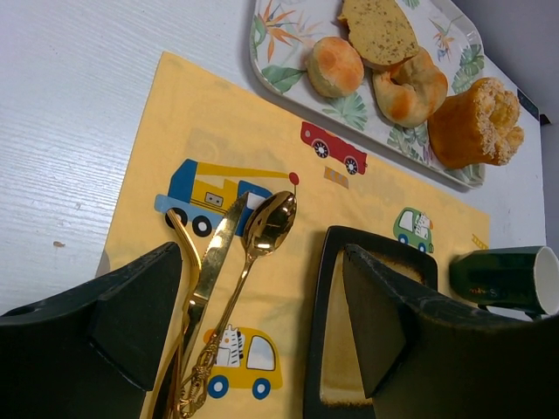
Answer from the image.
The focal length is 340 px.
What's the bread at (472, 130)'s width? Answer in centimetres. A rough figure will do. 12 cm.
